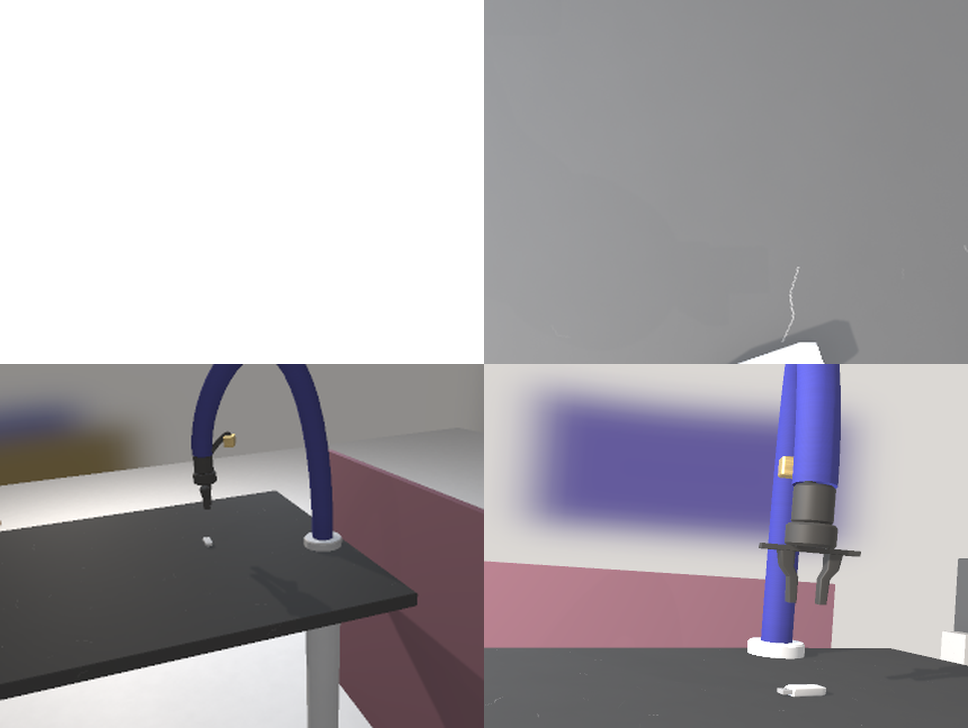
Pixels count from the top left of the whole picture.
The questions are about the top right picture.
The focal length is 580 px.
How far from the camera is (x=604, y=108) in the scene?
0.25 m

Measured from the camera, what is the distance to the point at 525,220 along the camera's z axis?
0.25m

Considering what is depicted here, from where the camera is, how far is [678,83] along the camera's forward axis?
9.69 inches

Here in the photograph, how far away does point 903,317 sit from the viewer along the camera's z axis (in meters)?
0.24

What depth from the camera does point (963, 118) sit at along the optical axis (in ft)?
0.78

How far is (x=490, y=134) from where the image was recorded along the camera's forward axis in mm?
251

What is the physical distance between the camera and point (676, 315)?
9.60 inches

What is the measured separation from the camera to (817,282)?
0.24m

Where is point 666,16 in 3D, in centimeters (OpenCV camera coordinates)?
(-2.5, -6.8, 24.7)

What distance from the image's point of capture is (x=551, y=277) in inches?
9.74

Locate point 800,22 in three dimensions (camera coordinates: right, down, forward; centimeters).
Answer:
(3.1, -6.6, 24.4)
